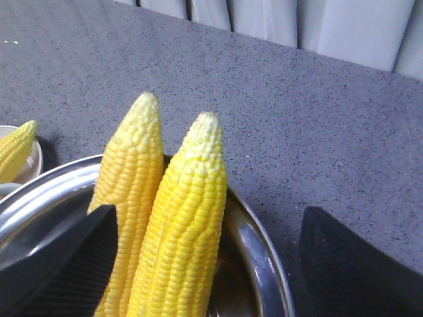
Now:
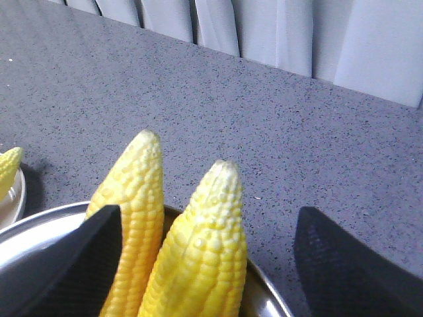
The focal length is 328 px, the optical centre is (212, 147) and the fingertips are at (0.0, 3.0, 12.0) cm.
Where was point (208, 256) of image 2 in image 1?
[196, 180]
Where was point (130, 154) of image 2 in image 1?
[135, 110]
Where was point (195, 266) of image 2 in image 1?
[186, 187]
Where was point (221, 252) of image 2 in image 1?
[205, 177]
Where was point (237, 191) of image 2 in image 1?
[218, 133]
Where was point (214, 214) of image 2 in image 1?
[200, 150]
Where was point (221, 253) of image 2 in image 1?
[205, 178]
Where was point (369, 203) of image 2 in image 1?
[343, 155]
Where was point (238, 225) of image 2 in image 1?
[219, 159]
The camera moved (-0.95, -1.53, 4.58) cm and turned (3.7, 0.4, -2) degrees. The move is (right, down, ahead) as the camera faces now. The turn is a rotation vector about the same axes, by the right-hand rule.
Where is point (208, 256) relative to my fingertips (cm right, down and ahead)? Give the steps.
Same point in image 1: (196, 180)
Lens distortion: small
Corrected for the turn = (196, 180) rotated by (-3.7, -0.4, 2) degrees = (192, 201)
Disparity in y = 201 − 256 = -55 px
Pixels from centre = 201 − 147 = 54 px
Depth = (focal length × move down − pixels from centre × move ahead) / disparity = (328 × (-1.53) − 54 × 4.58) / (-55) = (-501.84 − 247.32) / (-55) = -749.16 / (-55) = 13.6 cm
Right of the camera = (x − centre x) × depth / focal length = (208 − 212) × 13.6 / 328 = -0.2 cm
Down from the camera = (y − centre y) × depth / focal length = (256 − 147) × 13.6 / 328 = 4.5 cm
Offset = (right, down, depth) − fingertips = (-0.2, 4.5, 13.6) − (0.0, 3.0, 12.0) = (-0.2, 1.5, 1.6) cm
Is that point where the fingertips would close? no
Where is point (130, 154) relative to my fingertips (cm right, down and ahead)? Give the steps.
Same point in image 1: (135, 110)
Lens distortion: small
Corrected for the turn = (135, 110) rotated by (-3.7, -0.4, 2) degrees = (134, 129)
Disparity in y = 129 − 154 = -25 px
Pixels from centre = 129 − 147 = -18 px
Depth = (focal length × move down − pixels from centre × move ahead) / disparity = (328 × (-1.53) − (-18) × 4.58) / (-25) = (-501.84 − (-82.44)) / (-25) = -419.4 / (-25) = 16.8 cm
Right of the camera = (x − centre x) × depth / focal length = (130 − 212) × 16.8 / 328 = -4.2 cm
Down from the camera = (y − centre y) × depth / focal length = (154 − 147) × 16.8 / 328 = 0.4 cm
Offset = (right, down, depth) − fingertips = (-4.2, 0.4, 16.8) − (0.0, 3.0, 12.0) = (-4.2, -2.6, 4.8) cm
Is that point where the fingertips would close? no
